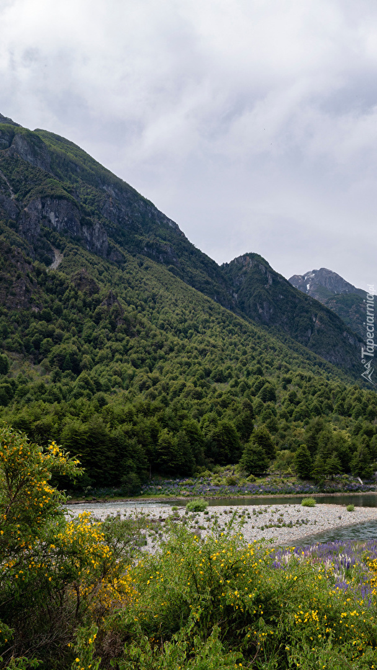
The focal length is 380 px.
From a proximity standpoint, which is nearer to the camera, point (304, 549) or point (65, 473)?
point (65, 473)

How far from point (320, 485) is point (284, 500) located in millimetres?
17042

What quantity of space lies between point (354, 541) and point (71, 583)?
2199 centimetres

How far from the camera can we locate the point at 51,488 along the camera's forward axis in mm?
7410

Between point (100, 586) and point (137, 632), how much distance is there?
2424mm

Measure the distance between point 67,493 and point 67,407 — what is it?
2631 cm

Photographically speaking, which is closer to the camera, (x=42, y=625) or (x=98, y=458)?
(x=42, y=625)

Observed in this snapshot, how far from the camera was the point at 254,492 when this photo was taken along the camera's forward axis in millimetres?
57312

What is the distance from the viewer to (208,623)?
23.5ft

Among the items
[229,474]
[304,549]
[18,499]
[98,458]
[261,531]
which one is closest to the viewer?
[18,499]

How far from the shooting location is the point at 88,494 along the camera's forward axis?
5344cm

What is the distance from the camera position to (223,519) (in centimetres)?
3078

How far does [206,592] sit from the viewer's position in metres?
7.26

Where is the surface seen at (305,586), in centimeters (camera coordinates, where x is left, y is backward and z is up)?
(-242, -790, -521)

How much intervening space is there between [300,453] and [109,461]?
34.1m

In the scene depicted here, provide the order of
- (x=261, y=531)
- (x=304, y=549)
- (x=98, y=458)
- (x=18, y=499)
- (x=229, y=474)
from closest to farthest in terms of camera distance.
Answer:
1. (x=18, y=499)
2. (x=304, y=549)
3. (x=261, y=531)
4. (x=98, y=458)
5. (x=229, y=474)

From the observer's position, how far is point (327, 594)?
802cm

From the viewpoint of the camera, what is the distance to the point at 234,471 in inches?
2985

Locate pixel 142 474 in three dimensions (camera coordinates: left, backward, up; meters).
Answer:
(7.87, -65.81, -24.04)

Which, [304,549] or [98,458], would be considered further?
[98,458]

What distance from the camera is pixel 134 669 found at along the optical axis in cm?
634

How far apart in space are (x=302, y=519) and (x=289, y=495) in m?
24.8

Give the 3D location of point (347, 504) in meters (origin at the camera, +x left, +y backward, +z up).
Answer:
(-18.94, -45.38, -20.19)
